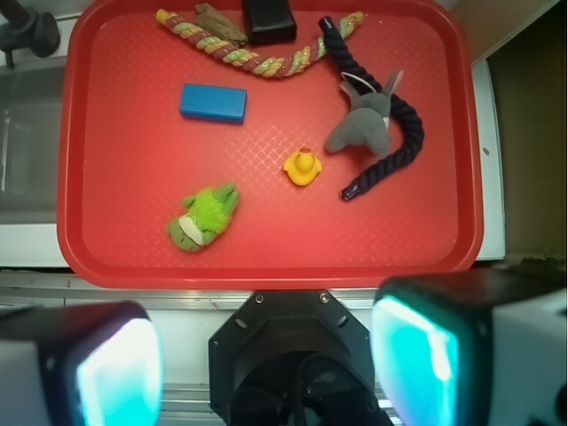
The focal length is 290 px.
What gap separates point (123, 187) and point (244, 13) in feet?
0.681

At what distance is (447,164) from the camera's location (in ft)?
0.955

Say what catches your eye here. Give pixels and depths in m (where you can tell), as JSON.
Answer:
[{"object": "braided rope", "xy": [258, 58]}, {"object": "blue block", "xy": [214, 104], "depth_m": 0.272}, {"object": "black box", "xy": [268, 21], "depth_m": 0.272}, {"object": "yellow duck", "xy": [302, 168], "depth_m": 0.264}, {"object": "red tray", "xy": [125, 249], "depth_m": 0.274}, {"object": "fuzzy green plush", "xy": [205, 219], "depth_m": 0.248}]

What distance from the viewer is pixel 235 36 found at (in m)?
0.280

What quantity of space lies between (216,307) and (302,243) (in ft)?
0.332

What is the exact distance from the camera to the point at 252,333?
0.246 m

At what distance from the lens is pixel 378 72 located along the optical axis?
0.962 ft

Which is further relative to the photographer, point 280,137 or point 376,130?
point 280,137

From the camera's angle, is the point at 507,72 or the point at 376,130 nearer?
the point at 376,130

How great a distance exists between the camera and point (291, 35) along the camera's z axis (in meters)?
0.282

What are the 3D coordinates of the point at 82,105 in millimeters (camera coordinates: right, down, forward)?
(-184, -110, 276)

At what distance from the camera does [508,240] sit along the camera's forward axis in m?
0.288

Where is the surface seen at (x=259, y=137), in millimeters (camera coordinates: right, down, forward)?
(-10, -78, 285)

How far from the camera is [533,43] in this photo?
0.248 meters

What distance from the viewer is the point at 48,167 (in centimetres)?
27.7

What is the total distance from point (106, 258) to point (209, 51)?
0.223 metres
